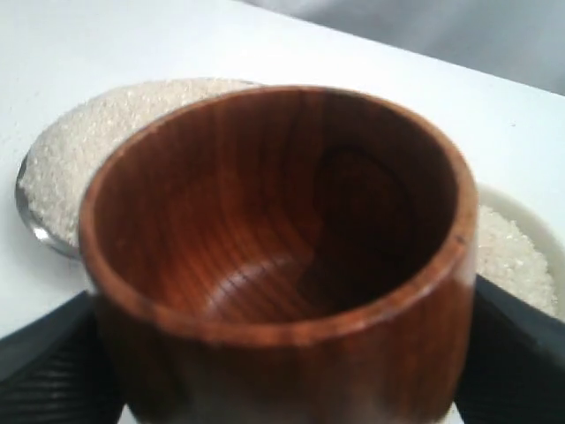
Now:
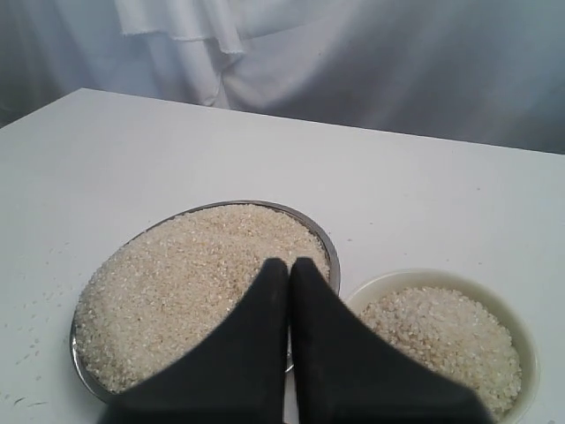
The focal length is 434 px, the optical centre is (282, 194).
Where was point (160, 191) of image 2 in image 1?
[153, 64]
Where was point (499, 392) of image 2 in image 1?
hidden
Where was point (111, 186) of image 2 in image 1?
[99, 50]
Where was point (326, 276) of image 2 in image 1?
hidden
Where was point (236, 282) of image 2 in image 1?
hidden
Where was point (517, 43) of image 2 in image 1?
out of view
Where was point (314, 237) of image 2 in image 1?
hidden
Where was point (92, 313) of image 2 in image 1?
[48, 150]
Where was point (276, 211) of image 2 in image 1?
hidden
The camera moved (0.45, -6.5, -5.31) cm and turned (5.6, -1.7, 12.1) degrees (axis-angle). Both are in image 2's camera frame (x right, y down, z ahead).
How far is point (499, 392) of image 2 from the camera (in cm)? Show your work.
Same point in image 1: hidden, so can't triangulate
Depth by eye ≈ 25.6 cm
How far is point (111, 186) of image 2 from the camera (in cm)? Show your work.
Same point in image 1: (99, 50)
Lens distortion: small
With the camera's turn undone = (99, 50) rotated by (-5.6, 1.7, -12.1) degrees = (97, 135)
Disparity in y = 135 - 186 = -51 px
Pixels from centre = 135 - 194 = -59 px
Depth = (focal length × move down - pixels from centre × move ahead) / disparity = (434 × (-6.5) - (-59) × (-5.31)) / (-51) = (-2821 - 313.29) / (-51) = -3134.29 / (-51) = 61.5 cm
